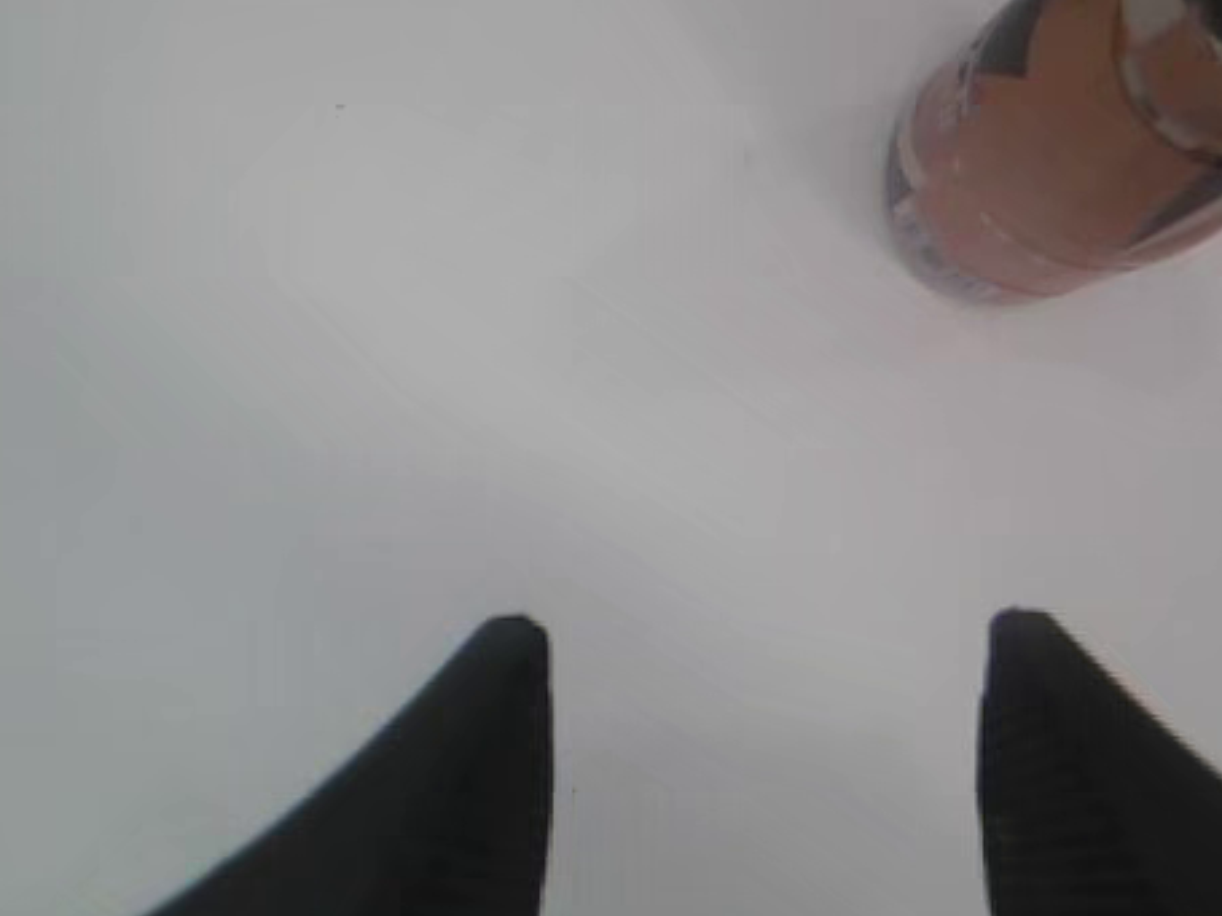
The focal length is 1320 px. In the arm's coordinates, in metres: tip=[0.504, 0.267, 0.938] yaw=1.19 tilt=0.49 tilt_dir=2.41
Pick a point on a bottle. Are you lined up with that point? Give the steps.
Bottle: pixel (1134, 98)
Going straight down, the gripper lands at: (616, 579)
Gap right in the image ≈ 0.068 m
Gap up in the image ≈ 0.080 m
Image right, in the arm's axes = (cos(yaw), sin(yaw)) = (cos(1.19), sin(1.19)) = (0.372, 0.928)
Image up, in the arm's axes = (-sin(yaw), cos(yaw)) = (-0.928, 0.372)
Move = gap right × image right + gap up × image up = 0.068 × (0.372, 0.928) + 0.080 × (-0.928, 0.372) = (-0.049, 0.093) m
Goal = tip + move = (0.504, 0.267) + (-0.049, 0.093) = (0.455, 0.360) m
Distance to move = √((-0.049)² + 0.093²) = 0.105 m
Lined up (within 0.02 m)? 0.105 ≥ 0.02, so no
